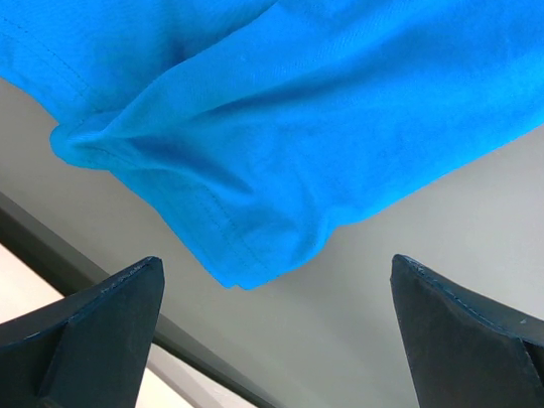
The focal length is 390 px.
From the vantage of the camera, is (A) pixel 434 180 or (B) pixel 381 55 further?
(A) pixel 434 180

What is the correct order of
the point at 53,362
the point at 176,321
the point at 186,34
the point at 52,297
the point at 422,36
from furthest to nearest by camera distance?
1. the point at 176,321
2. the point at 52,297
3. the point at 186,34
4. the point at 422,36
5. the point at 53,362

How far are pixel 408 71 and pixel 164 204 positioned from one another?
12.6cm

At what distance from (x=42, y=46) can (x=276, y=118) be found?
108mm

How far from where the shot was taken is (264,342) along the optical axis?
256 millimetres

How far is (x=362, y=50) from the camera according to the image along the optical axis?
0.467 ft

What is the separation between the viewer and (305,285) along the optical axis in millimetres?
222

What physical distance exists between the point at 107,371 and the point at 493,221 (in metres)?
0.17

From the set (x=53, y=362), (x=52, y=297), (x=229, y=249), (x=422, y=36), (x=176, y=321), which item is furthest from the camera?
(x=176, y=321)

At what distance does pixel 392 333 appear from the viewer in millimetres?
229

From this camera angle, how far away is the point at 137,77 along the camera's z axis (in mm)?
172

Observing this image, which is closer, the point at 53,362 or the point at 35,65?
the point at 53,362

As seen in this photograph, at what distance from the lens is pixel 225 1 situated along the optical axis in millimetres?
148

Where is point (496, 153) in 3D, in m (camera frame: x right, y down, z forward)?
(0.092, -0.021, 0.161)

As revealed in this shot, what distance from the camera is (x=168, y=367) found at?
0.26 m

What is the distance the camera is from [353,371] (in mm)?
254

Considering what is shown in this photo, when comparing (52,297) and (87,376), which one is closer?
(87,376)

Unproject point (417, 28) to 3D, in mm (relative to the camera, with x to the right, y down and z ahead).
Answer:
(50, -60, 136)

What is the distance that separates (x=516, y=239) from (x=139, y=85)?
0.605ft

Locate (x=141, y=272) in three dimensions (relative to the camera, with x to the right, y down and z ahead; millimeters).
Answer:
(-42, 22, 126)

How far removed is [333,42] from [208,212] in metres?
0.10

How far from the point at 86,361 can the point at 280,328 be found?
169 millimetres

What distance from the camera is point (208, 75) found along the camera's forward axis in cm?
14.9
